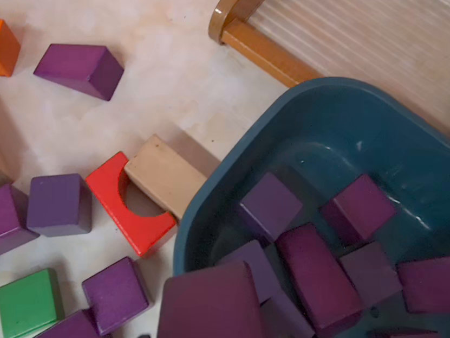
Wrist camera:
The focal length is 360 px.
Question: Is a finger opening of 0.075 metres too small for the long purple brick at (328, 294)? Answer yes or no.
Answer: no

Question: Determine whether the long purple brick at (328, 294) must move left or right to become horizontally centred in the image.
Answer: left

